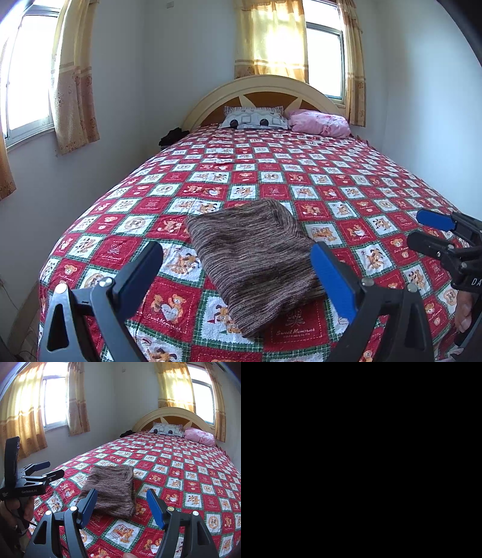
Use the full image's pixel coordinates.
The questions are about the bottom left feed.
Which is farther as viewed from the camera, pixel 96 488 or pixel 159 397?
pixel 159 397

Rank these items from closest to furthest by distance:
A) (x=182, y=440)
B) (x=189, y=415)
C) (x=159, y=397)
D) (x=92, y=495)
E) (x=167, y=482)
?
(x=92, y=495) < (x=167, y=482) < (x=182, y=440) < (x=189, y=415) < (x=159, y=397)

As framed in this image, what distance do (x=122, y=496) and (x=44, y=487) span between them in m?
0.233

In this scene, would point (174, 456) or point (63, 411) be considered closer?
point (174, 456)

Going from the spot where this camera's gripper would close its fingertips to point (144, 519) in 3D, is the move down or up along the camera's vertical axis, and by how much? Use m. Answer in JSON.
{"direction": "down", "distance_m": 0.121}

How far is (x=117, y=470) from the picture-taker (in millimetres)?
418

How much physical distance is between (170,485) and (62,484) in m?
0.509

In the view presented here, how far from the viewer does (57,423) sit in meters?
1.114

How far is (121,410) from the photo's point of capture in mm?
1988

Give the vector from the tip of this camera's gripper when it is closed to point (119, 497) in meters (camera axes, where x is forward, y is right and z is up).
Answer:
(0.161, -0.008, -0.066)

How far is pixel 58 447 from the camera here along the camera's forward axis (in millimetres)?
1177

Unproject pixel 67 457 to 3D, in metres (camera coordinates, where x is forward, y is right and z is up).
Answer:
(1.358, -0.899, 0.147)

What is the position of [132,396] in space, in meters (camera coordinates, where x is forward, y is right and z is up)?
(1.682, 0.254, 1.602)

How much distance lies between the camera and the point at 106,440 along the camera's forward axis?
205.2cm

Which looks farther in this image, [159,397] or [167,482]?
[159,397]

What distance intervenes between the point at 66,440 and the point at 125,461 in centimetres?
120.2

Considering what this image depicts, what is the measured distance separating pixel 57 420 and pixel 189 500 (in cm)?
177.1

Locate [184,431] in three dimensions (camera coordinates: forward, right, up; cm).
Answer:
(131.1, 114.4, 62.5)

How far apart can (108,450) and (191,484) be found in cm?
67.4

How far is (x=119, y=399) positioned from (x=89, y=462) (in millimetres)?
2065

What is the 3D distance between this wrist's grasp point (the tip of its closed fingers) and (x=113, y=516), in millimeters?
173

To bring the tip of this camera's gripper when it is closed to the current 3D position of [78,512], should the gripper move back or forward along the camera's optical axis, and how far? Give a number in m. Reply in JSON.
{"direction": "back", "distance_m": 0.059}

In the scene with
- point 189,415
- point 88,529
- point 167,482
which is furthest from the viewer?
point 189,415

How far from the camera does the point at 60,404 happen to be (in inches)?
39.97

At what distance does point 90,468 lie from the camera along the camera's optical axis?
53.1 centimetres

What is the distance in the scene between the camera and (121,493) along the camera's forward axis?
305 mm

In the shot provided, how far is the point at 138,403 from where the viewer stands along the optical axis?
170.3 cm
